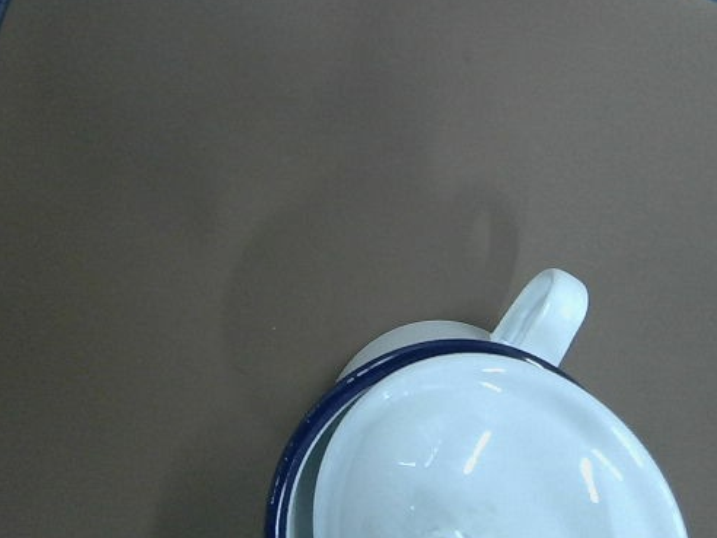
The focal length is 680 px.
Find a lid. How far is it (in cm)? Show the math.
Location: (504, 419)
Edge pixels: (325, 452), (647, 452)
Apparent span = 647 - 325 = 322 px
Actual span ~ 9.5 cm
Distance = focal length * actual span / apparent span = 680 * 9.5 / 322 = 20.1 cm
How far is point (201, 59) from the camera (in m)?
0.30
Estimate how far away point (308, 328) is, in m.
0.29
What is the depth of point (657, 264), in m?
0.30
